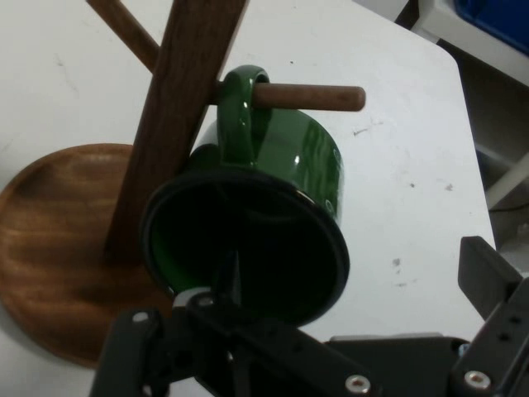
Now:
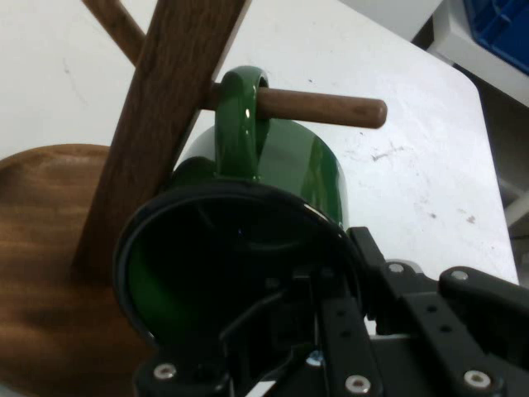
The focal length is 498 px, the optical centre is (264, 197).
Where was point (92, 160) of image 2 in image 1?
[113, 157]
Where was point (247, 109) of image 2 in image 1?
[245, 103]
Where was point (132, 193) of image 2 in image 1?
[155, 179]
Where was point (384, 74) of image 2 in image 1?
[371, 57]
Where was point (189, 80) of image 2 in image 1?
[198, 81]
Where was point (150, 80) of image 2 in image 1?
[166, 84]
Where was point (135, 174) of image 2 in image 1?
[157, 163]
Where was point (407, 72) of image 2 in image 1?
[393, 52]
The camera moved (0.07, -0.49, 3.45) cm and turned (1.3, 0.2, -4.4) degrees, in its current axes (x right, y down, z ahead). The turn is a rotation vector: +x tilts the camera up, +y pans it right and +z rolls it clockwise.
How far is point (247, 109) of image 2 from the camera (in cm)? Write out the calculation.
Same point in image 1: (245, 103)
Lens distortion: small
Without the rotation = (245, 103) rotated by (-1.3, -0.2, 4.4) degrees = (250, 113)
Disparity in y = 113 - 109 = 4 px, too small to triangulate
Depth by eye ≈ 16.2 cm
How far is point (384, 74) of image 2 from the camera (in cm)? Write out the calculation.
Same point in image 1: (371, 57)
Lens distortion: small
Without the rotation = (371, 57) rotated by (-1.3, -0.2, 4.4) degrees = (378, 78)
Disparity in x = 378 - 384 = -6 px, too small to triangulate
Depth by eye ≈ 55.5 cm
